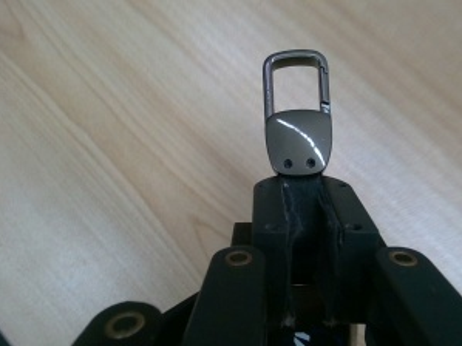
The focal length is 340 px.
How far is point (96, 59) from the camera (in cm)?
17.8
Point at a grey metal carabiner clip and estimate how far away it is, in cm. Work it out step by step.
Position in the image: (297, 127)
Endpoints: (294, 50), (301, 175)
Span in the image = sqrt((301 - 294)^2 + (175 - 50)^2) = 125 px
Real span ≈ 3.1 cm
Depth = focal length * real span / span in the image = 340 * 3.1 / 125 = 8.4 cm
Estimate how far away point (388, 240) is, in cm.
15.8
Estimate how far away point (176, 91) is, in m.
0.174
